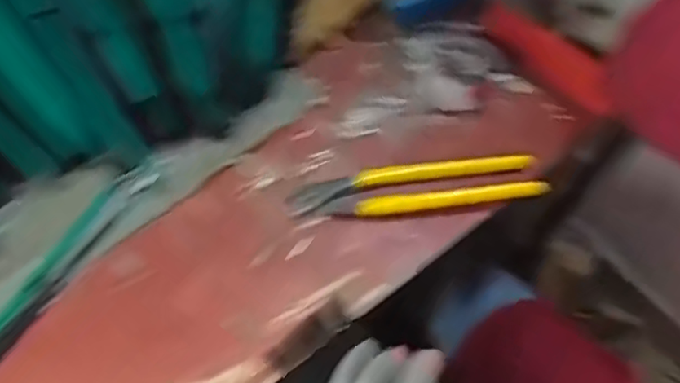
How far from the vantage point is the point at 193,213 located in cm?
48.2

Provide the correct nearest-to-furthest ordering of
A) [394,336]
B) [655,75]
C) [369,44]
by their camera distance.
[655,75], [369,44], [394,336]

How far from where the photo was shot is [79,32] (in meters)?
0.446

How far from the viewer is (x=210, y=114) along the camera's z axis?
508mm

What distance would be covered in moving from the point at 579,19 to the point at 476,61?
0.084 meters

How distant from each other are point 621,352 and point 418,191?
81.9cm

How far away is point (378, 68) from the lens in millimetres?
565

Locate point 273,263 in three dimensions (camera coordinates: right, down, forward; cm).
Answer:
(-5.1, 5.5, 48.2)

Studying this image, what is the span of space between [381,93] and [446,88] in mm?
59

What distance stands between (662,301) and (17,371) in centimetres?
93.2

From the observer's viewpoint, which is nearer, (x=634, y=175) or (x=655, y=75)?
(x=655, y=75)

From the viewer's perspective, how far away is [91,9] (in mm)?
439

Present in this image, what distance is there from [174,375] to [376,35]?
1.083 feet

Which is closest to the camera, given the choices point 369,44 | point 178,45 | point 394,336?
point 178,45

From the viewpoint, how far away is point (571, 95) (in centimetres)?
53.3

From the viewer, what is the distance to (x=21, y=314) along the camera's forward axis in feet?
1.501

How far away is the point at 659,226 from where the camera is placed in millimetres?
892

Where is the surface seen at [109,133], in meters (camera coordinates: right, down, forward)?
(-0.179, -0.045, 0.491)

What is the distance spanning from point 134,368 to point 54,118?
0.640ft

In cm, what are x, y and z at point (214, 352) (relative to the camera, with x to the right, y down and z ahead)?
(-9.2, 11.8, 46.3)

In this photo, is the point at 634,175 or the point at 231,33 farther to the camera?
the point at 634,175

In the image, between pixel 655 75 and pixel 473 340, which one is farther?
pixel 473 340

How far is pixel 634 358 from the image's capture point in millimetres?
1134
